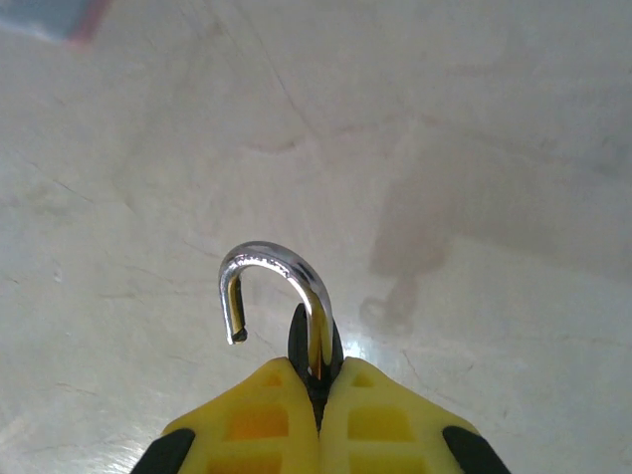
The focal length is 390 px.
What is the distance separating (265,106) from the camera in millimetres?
150

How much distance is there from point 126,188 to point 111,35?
6.8 centimetres

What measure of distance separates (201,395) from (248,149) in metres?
0.121

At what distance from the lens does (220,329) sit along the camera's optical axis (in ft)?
0.582

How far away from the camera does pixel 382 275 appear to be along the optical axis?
145 millimetres

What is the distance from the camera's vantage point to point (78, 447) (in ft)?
0.776

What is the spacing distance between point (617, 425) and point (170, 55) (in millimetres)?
211

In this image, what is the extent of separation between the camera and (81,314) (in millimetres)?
213

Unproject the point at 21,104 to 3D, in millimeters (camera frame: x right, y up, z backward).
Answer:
(-154, 70, -201)

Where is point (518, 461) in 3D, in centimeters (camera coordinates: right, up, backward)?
(7.2, -8.0, -13.8)

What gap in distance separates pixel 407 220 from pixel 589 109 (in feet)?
0.201

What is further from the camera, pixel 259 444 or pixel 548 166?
pixel 548 166

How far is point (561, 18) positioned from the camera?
0.366 ft

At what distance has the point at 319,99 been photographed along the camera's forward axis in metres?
0.142

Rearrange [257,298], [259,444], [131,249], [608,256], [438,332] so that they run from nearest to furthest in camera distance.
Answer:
[259,444], [608,256], [438,332], [257,298], [131,249]

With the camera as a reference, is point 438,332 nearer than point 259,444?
No

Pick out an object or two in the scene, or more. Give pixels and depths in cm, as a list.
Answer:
- silvery shackle (316, 322): 8.3 cm
- bare table (475, 147): 12.6 cm

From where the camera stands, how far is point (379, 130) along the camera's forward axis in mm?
136
